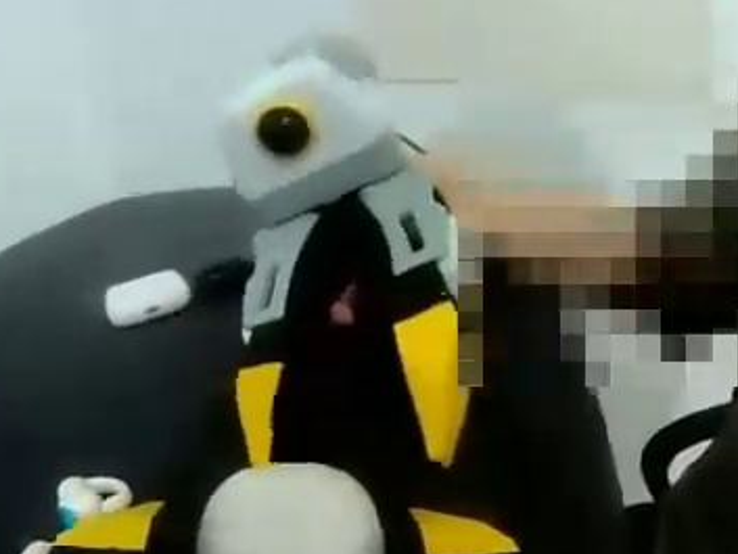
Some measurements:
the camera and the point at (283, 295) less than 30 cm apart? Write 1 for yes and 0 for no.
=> 1
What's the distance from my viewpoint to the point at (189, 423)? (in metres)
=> 0.170 m
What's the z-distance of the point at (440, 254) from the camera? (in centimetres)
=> 16.0 cm
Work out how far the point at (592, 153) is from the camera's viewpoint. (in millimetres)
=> 631 mm
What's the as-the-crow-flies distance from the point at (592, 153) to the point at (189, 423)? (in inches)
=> 27.2 in
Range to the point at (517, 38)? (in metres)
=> 0.579 m
